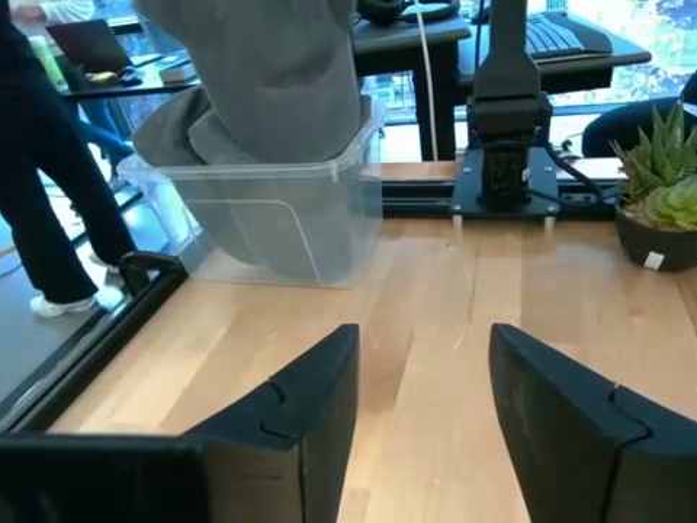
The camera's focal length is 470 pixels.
In this image, which is closer: the spot at (154, 147) or the spot at (458, 483)?
the spot at (458, 483)
I'm wondering how far the spot at (154, 147) is from the spot at (350, 375). Round it. Don't use digits.
seventeen inches
whats closer to the camera the spot at (47, 356) or the spot at (312, 112)
the spot at (312, 112)
The spot at (47, 356) from the spot at (128, 170), distance? Round it. Don't use digits.
seventy-one inches
Depth of the spot at (350, 375) from the viewer? Round it. Don't use digits.
four inches
